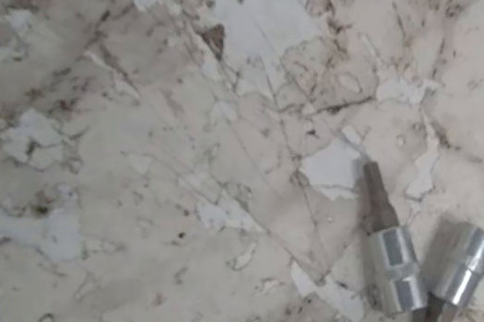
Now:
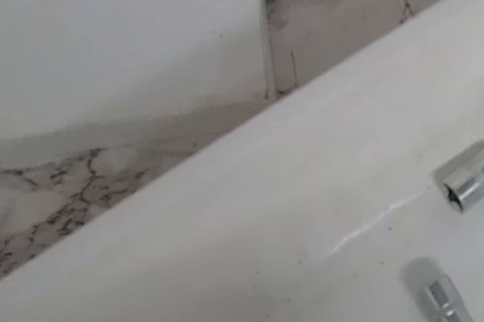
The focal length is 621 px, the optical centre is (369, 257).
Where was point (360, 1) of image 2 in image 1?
out of view
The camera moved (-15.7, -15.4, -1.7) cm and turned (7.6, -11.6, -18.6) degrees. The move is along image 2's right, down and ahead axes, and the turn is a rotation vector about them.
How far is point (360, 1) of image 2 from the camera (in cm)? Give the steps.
Same point in image 1: out of view, so can't triangulate
Estimated depth ≈ 19.7 cm
